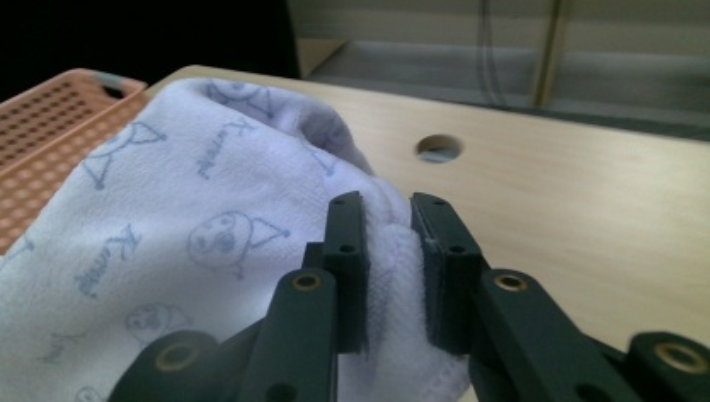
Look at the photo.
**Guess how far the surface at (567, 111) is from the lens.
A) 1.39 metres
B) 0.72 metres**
A

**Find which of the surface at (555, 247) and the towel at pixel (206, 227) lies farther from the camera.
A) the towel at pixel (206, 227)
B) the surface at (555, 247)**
B

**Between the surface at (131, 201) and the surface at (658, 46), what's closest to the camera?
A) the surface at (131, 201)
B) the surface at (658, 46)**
A

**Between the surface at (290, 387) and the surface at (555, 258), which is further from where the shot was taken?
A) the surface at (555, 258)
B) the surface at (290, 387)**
A

